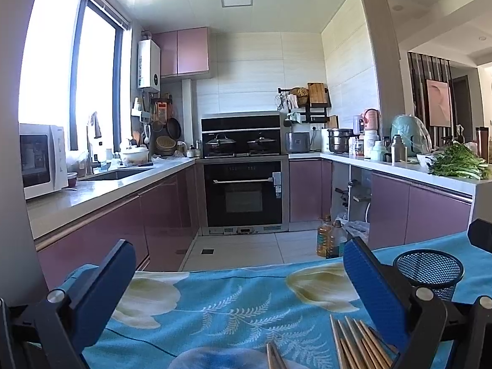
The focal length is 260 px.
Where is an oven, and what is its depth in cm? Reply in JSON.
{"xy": [244, 190], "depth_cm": 251.0}
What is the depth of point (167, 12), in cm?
217.1
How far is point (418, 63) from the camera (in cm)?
289.1
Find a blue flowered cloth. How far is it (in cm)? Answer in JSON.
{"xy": [179, 357], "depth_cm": 22.4}
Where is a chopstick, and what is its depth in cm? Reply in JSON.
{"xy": [270, 357], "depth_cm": 22.2}
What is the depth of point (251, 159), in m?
2.48
